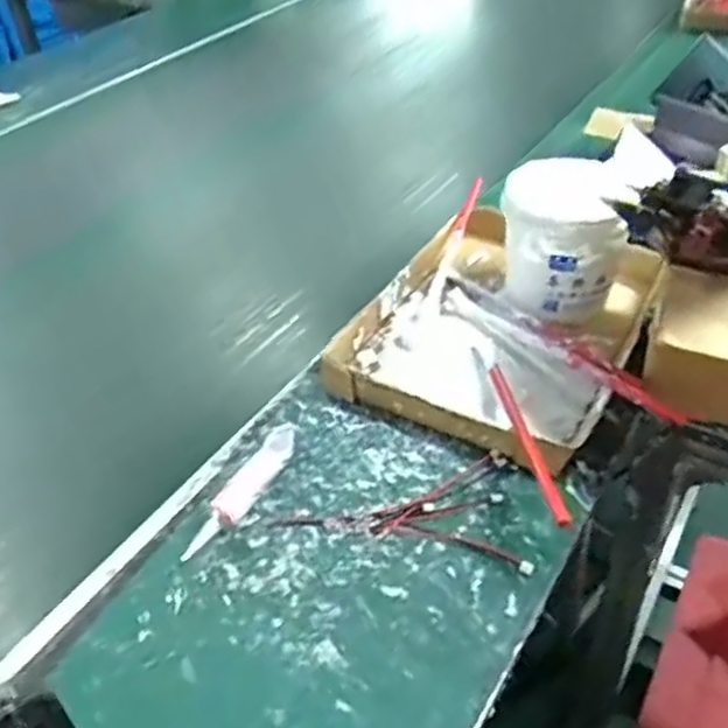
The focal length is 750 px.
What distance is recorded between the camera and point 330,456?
24.71 inches

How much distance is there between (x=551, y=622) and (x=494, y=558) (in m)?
0.654

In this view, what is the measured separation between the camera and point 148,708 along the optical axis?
18.33 inches

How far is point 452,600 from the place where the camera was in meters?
0.517

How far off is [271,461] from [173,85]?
5.126 ft

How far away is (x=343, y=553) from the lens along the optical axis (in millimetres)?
548

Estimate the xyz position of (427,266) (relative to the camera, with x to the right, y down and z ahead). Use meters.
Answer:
(0.070, -0.107, 0.820)

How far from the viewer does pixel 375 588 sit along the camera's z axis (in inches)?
20.76

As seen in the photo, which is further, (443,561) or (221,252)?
(221,252)

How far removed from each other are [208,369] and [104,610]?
1.678 metres

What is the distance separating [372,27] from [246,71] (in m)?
0.848

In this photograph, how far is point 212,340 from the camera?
7.049 ft

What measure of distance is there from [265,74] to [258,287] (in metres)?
0.615

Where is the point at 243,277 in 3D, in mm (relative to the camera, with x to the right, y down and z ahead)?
(-344, -248, 2129)

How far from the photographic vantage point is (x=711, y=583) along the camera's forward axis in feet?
3.288

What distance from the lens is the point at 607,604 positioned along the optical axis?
1.070m

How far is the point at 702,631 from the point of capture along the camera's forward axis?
1.029m

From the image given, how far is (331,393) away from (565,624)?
0.641 metres

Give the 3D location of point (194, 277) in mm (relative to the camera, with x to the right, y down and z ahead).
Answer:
(-478, -245, 2104)

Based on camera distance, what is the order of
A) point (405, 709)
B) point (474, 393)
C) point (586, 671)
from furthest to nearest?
point (586, 671) > point (474, 393) > point (405, 709)

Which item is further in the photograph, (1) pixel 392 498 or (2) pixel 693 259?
(1) pixel 392 498

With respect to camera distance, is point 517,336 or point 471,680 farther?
point 517,336

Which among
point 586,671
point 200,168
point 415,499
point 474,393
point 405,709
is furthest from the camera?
point 200,168
